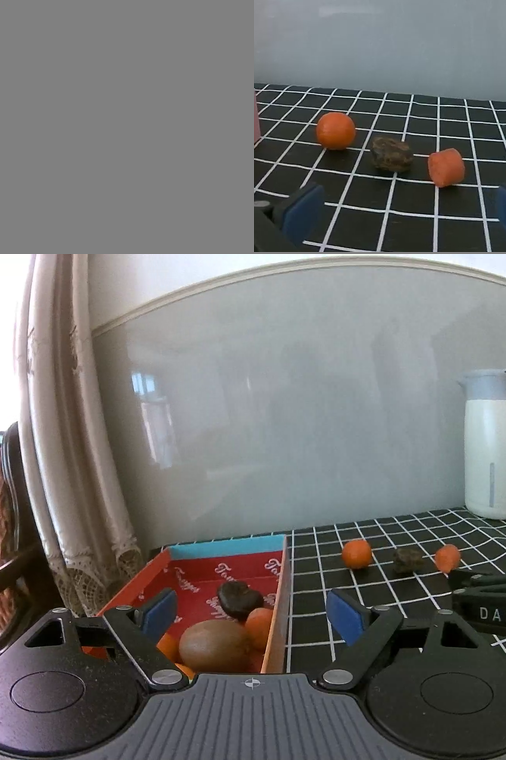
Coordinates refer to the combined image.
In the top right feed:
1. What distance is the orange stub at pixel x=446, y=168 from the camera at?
~27.9 cm
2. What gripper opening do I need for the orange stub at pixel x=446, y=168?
~3.3 cm
